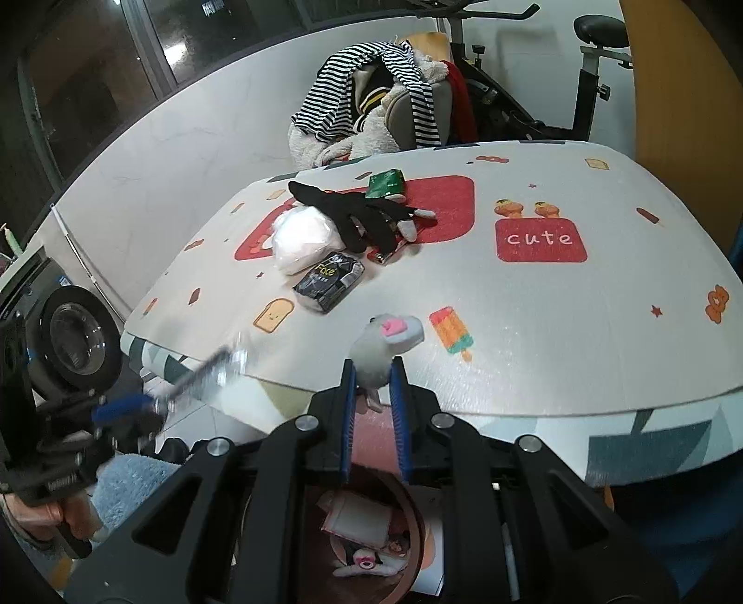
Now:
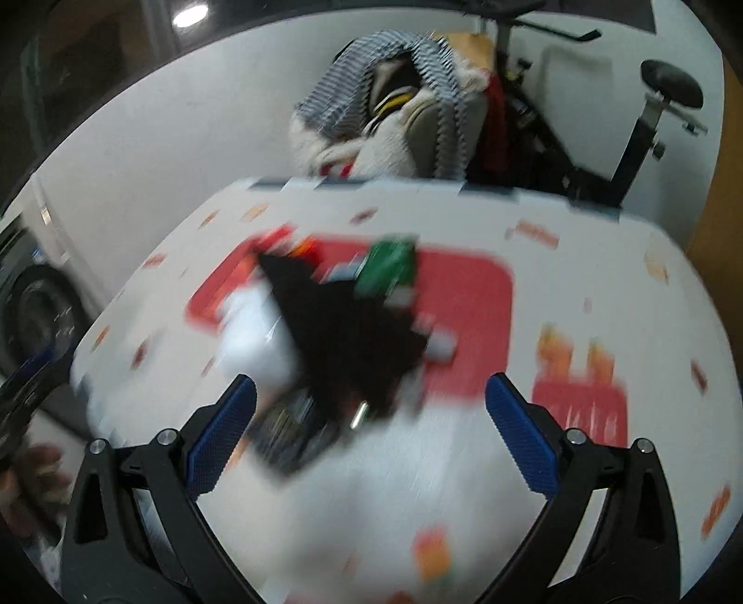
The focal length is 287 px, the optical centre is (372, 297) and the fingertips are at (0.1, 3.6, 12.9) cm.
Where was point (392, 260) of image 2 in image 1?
[386, 181]
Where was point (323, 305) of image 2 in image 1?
[346, 201]
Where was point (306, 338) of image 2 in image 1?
[335, 214]
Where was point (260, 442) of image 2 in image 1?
[305, 290]
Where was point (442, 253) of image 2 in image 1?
[422, 179]
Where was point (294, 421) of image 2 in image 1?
[330, 270]
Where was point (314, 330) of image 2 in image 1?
[340, 210]
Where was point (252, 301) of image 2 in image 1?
[293, 213]
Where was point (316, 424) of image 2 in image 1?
[347, 268]
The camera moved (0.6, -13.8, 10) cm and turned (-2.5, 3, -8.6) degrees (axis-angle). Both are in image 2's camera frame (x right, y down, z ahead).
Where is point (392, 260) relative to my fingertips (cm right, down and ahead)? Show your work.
Match in image 1: (386, 181)
Lens distortion: too large to triangulate
Estimated depth ~ 26.1 cm
Right of the camera ~ 1.9 cm
Down from the camera ~ -3.5 cm
Offset = (right, down, depth) - fingertips = (1.9, -3.5, 26.1) - (0.1, 3.6, 12.9) = (1.8, -7.1, 13.2) cm
If I closed now, would that point be between the fingertips? no
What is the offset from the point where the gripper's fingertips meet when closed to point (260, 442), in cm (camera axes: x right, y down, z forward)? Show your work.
Match in image 1: (305, 290)
Lens distortion: too large to triangulate
Estimated depth ~ 17.6 cm
Right of the camera ~ -8.0 cm
Down from the camera ~ 10.4 cm
Offset = (right, down, depth) - fingertips = (-8.0, 10.4, 17.6) - (0.1, 3.6, 12.9) = (-8.1, 6.8, 4.7) cm
If I closed now, would that point be between the fingertips? no
